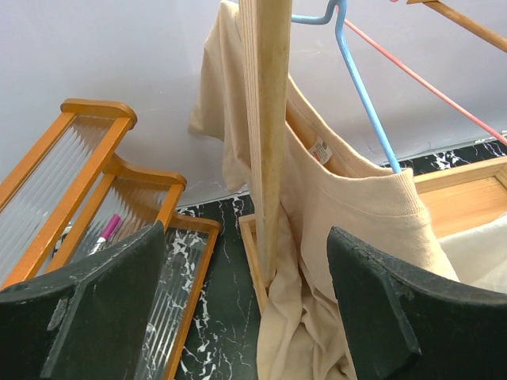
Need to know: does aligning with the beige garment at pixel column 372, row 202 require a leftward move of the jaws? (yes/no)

no

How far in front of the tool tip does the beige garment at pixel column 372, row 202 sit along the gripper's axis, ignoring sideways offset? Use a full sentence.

For the fingertips to be even with the beige garment at pixel column 372, row 202, the arm must advance 3.2 cm.

